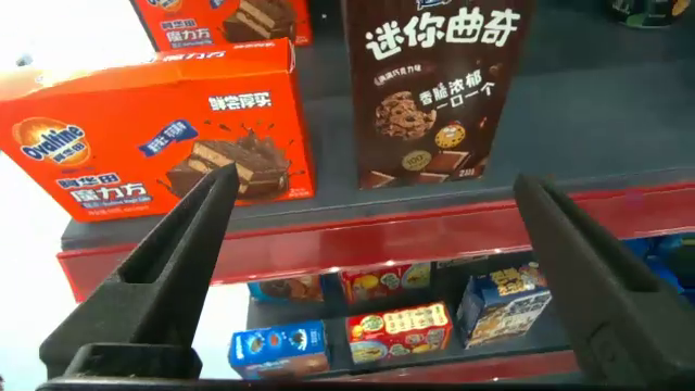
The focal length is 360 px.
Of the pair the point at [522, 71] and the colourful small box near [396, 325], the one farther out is the colourful small box near [396, 325].
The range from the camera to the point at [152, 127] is 20.3 centimeters.
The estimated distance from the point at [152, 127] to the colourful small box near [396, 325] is 41.8 centimeters.
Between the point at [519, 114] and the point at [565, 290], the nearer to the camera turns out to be the point at [565, 290].
